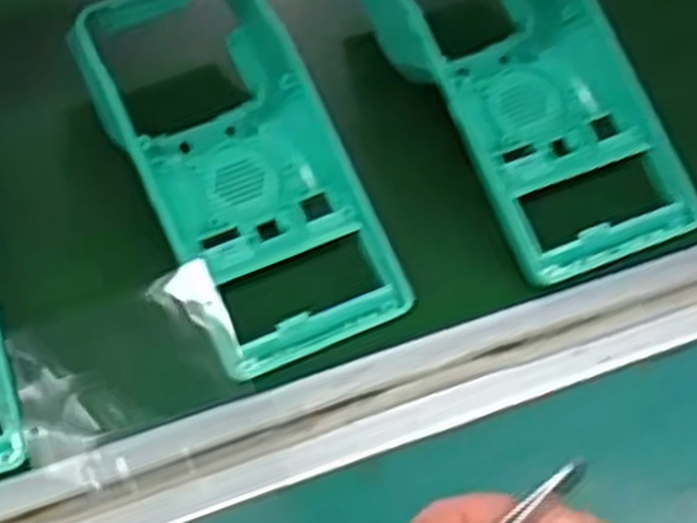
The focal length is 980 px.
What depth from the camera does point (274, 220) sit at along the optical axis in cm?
40.5

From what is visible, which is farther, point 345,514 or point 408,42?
point 408,42

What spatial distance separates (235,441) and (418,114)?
0.608 feet

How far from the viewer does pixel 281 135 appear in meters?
0.422

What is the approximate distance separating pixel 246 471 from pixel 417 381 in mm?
76

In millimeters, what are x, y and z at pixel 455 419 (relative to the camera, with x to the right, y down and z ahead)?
(40, 60, 378)

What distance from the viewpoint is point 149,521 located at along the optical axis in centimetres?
34.0

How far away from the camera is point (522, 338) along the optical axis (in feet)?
1.311

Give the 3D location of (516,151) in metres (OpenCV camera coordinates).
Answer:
(0.072, -0.048, 0.440)

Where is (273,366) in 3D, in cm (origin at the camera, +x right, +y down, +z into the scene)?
(-2.9, 4.0, 37.3)

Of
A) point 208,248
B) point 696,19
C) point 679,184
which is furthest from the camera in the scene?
point 696,19

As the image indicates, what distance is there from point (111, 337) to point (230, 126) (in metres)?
0.117

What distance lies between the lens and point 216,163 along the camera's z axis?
410mm

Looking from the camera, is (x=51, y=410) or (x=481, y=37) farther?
(x=481, y=37)

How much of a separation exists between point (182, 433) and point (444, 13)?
0.823 ft

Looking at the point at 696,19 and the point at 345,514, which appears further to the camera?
the point at 696,19

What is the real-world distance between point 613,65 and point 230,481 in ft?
0.806

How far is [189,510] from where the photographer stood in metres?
0.343

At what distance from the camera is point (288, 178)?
0.418m

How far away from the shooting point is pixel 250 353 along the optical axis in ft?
1.217

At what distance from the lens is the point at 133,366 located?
368mm

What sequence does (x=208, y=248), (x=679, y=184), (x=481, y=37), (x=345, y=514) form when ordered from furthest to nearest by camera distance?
(x=481, y=37), (x=679, y=184), (x=208, y=248), (x=345, y=514)

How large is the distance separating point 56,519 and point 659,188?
28.4 cm
